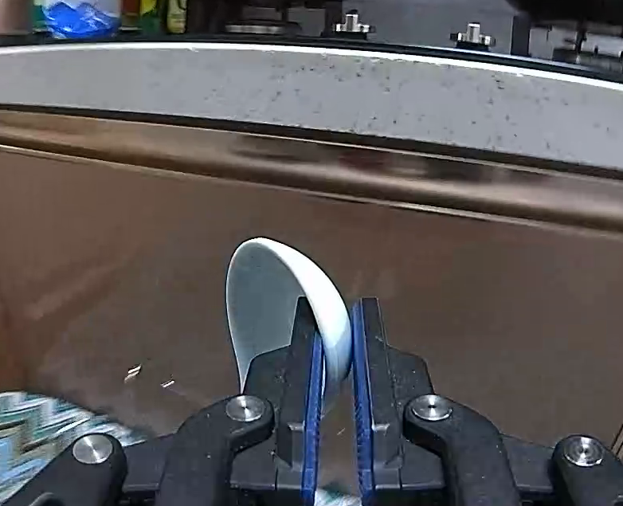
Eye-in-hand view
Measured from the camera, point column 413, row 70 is 233 mm away.
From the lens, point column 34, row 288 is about 406 mm away.
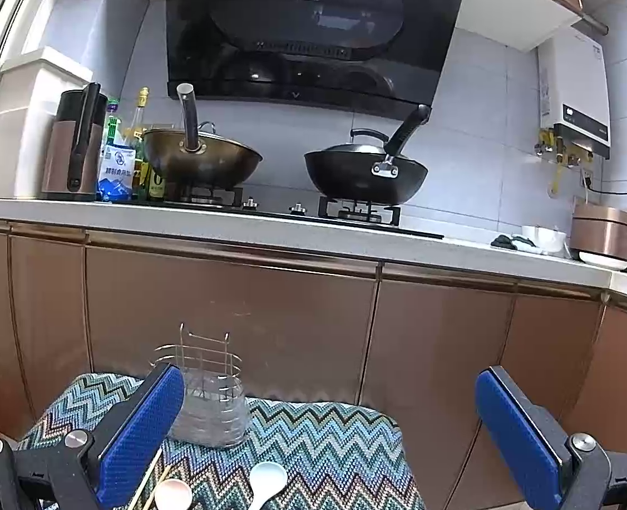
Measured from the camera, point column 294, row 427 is 521 mm away.
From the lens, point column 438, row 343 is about 612 mm away.
